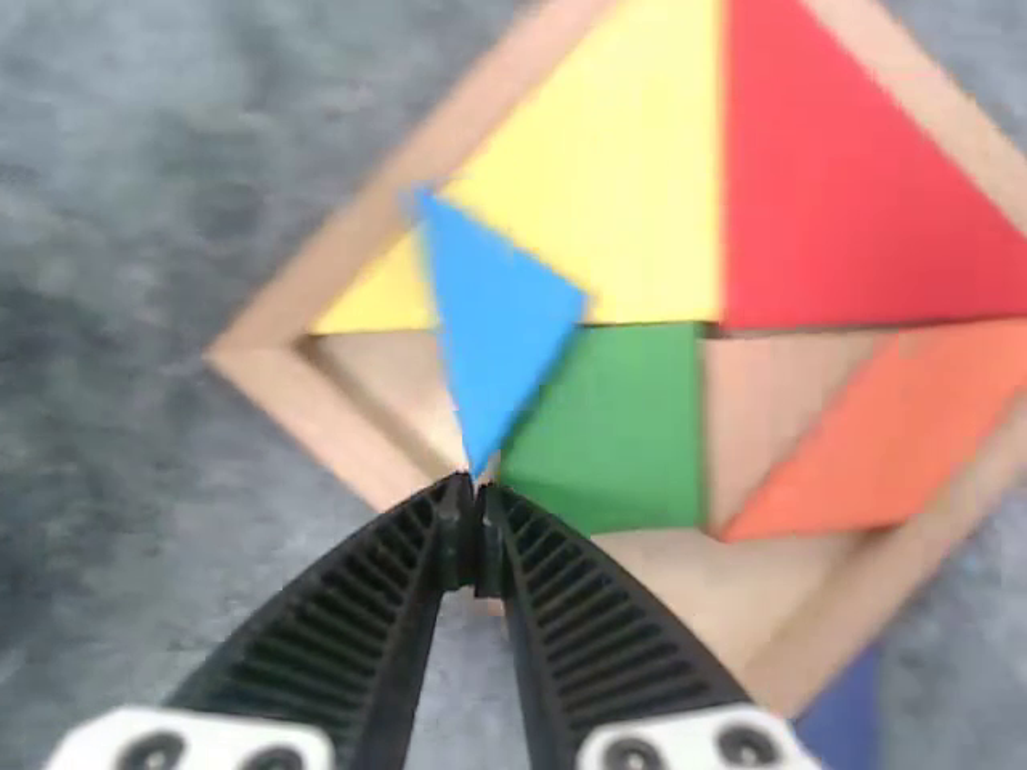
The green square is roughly 3.4 centimeters across.
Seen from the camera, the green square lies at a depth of 12.8 centimeters.
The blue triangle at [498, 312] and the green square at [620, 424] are 2.9 centimeters apart.
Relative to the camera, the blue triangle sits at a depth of 12.4 centimeters.
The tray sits 12.3 centimeters from the camera.
